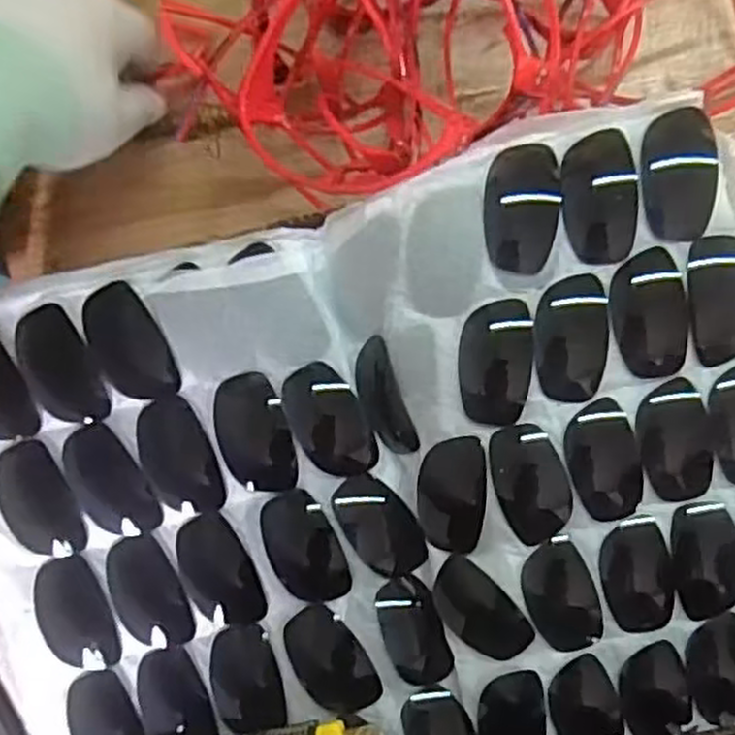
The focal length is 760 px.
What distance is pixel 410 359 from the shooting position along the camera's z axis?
0.351 meters

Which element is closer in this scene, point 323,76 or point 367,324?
point 367,324

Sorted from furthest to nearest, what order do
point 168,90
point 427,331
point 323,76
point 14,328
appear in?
point 168,90 > point 323,76 > point 14,328 > point 427,331

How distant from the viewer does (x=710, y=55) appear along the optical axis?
454 mm

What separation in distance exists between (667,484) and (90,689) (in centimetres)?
30.4

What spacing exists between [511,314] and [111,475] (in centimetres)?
21.2

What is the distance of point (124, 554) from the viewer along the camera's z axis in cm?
38.2

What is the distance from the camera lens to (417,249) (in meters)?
0.349

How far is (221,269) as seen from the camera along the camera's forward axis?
1.208 ft

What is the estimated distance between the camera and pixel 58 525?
1.327 ft

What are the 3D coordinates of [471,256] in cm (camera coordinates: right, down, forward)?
(4.8, -4.7, 34.4)

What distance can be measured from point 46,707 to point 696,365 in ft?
1.150

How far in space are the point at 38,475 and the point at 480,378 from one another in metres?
0.225

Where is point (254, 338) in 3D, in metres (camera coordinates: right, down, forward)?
(-0.049, -0.010, 0.368)

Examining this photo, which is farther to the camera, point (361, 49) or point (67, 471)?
point (361, 49)

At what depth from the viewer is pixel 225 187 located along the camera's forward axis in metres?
0.492

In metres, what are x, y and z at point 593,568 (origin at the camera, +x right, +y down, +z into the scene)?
(0.106, 0.094, 0.335)

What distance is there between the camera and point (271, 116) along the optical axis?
16.92 inches

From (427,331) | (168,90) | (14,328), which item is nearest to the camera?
(427,331)

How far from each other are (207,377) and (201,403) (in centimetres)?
1.2

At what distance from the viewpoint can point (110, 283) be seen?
37.8 cm
